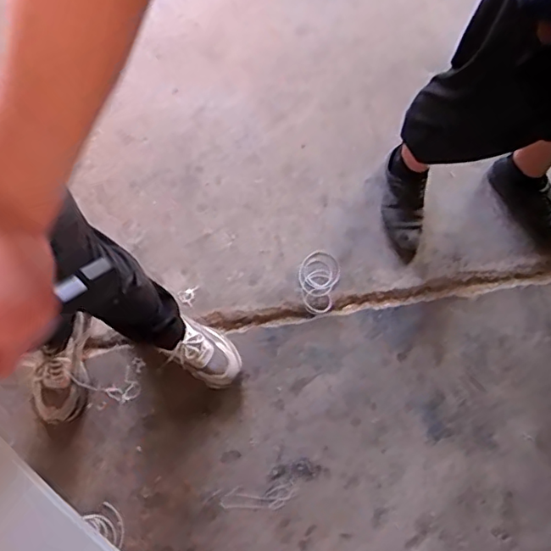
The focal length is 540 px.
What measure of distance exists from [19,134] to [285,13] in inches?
54.48

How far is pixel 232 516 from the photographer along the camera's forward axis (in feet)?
3.87

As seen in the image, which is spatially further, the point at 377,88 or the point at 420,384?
the point at 377,88

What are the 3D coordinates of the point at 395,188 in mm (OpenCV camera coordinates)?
(301, -218, 1350)

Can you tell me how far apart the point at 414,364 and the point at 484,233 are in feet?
1.26

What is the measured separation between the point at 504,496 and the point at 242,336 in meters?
0.70

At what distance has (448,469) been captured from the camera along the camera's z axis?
1.24 m

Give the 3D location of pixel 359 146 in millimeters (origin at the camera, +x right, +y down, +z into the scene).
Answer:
(223, -342, 1425)

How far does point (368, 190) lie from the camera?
1384mm

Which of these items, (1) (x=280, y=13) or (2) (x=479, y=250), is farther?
(1) (x=280, y=13)

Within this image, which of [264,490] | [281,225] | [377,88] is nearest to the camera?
[264,490]

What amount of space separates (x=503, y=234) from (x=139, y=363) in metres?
0.96

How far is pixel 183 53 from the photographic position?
4.818 feet

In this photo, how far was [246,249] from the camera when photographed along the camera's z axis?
1331 millimetres

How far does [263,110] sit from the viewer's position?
1.47 meters

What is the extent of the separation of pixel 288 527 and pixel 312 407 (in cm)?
26.5

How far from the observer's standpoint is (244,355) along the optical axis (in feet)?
4.25

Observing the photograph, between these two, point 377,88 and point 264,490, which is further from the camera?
point 377,88

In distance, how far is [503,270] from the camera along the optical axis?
1.36 m

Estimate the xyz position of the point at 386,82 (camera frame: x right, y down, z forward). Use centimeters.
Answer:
(30.5, -53.2, 148.5)

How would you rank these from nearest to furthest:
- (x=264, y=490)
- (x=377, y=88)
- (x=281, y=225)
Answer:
(x=264, y=490) → (x=281, y=225) → (x=377, y=88)

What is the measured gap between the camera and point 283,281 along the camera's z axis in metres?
1.31

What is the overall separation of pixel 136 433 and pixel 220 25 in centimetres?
111.7
